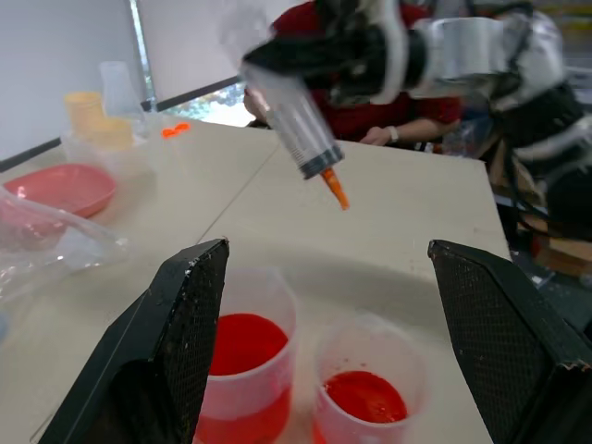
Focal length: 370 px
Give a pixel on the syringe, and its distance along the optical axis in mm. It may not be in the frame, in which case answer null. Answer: x=294, y=124, 242 millimeters
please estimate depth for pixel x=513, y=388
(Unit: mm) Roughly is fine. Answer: ~65 millimeters
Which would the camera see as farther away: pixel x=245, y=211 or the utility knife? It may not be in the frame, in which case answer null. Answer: null
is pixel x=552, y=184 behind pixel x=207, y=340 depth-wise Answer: yes
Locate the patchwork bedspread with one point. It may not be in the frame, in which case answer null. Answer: null
